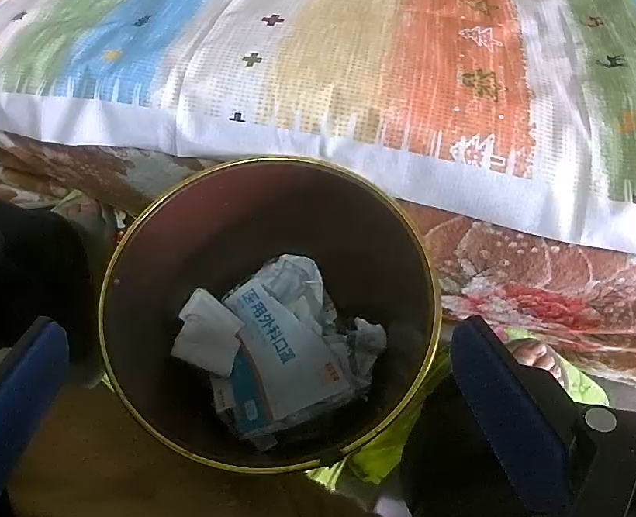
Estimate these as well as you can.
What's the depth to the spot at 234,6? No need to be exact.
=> 42 centimetres
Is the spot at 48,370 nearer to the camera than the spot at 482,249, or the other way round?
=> the spot at 48,370
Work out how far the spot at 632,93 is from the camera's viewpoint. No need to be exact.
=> 35 centimetres
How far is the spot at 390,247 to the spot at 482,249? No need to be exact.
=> 8 centimetres
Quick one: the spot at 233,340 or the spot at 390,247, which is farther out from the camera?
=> the spot at 233,340
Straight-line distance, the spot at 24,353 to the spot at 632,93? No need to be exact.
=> 48 centimetres
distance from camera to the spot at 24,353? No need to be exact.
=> 9 centimetres
